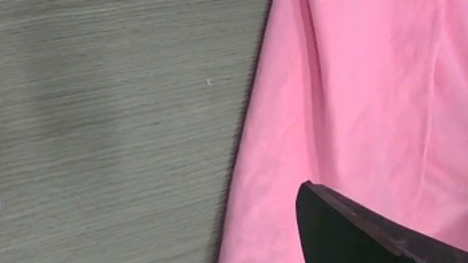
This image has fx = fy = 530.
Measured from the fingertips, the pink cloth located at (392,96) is 24.3 centimetres away.
